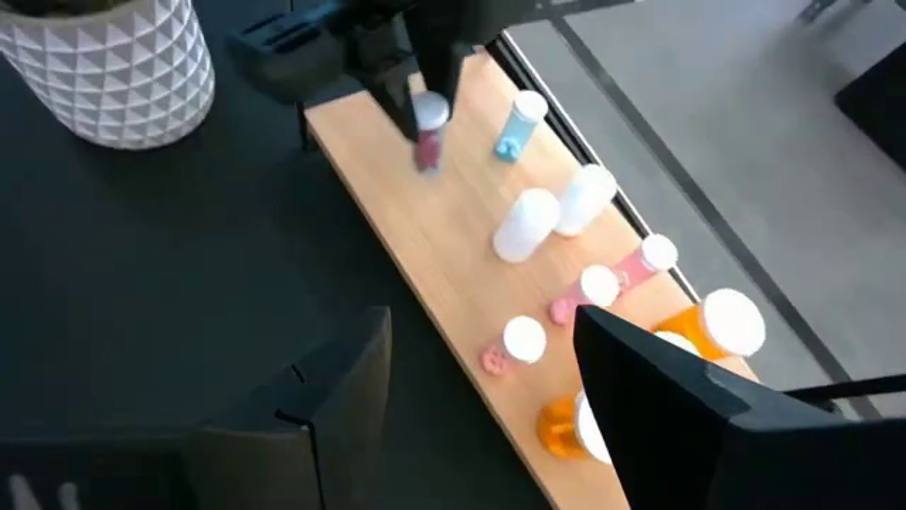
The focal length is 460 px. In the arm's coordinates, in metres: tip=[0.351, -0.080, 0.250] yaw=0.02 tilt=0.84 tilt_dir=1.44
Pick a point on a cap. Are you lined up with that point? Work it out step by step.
Cap: at (731, 316)
Where the gripper would land if lowered vertically: (406, 441)
Gap right in the picture ≈ 0.203 m
Gap up in the picture ≈ 0.070 m
Picture right, in the arm's axes = (cos(yaw), sin(yaw)) = (cos(0.02), sin(0.02)) = (1.000, 0.020)
Picture up, in the arm's axes = (-sin(yaw), cos(yaw)) = (-0.020, 1.000)
Move = gap right · picture right + gap up · picture up = 0.203 · (1.000, 0.020) + 0.070 · (-0.020, 1.000) = (0.202, 0.074) m
Goal = tip + move = (0.351, -0.080) + (0.202, 0.074) = (0.553, -0.006) m
Length of the move = √(0.202² + 0.074²) = 0.215 m
Lined up (within 0.02 m)? 0.215 ≥ 0.02, so no
